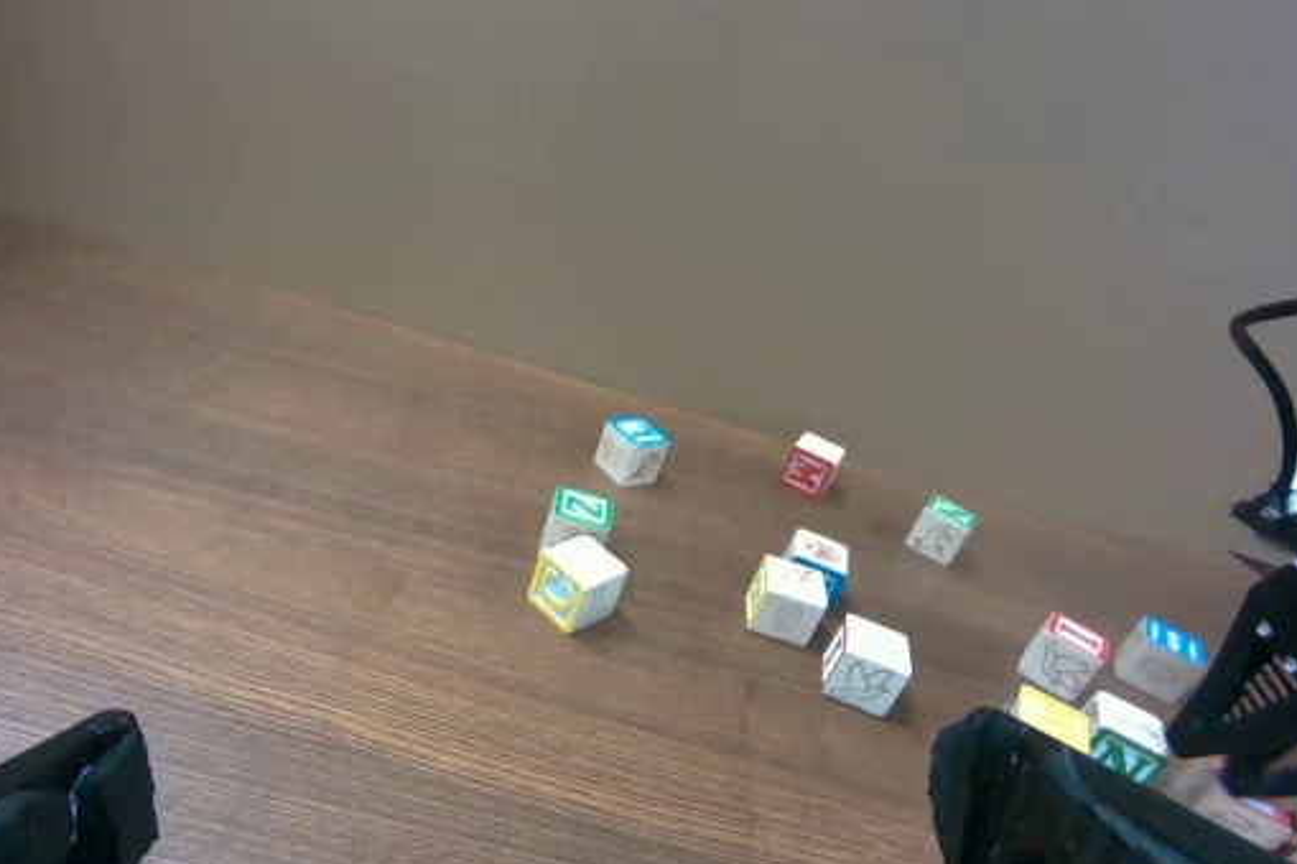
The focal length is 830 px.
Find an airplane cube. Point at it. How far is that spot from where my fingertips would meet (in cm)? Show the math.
Where the fingertips would meet: pixel (550, 753), depth ~ 9.5 cm
Airplane cube: pixel (870, 651), depth ~ 37.5 cm
Ahead = object depth - fingertip depth = 37.5 - 9.5 = 28.0 cm
Right of the fingertips ~ 14.2 cm
Down from the fingertips ~ 5.3 cm
Distance = sqrt(ahead**2 + right**2 + down**2) = sqrt(28.0**2 + 14.2**2 + 5.3**2) = 31.8 cm
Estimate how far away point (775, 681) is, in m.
0.386
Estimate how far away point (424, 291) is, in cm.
61.9
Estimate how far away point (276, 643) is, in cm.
32.9
